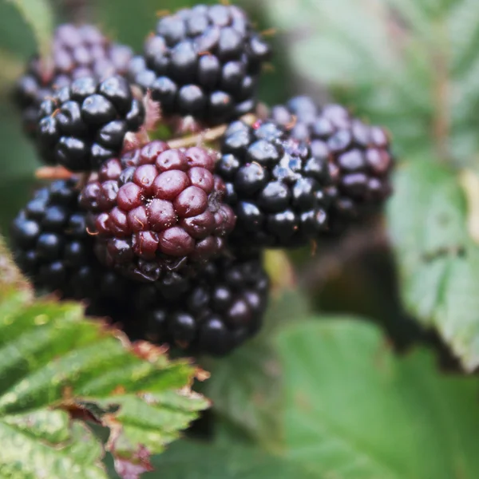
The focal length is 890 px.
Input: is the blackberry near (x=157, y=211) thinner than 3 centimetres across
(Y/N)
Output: Y
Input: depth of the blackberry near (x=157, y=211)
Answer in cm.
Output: Looks like 10.3 centimetres.
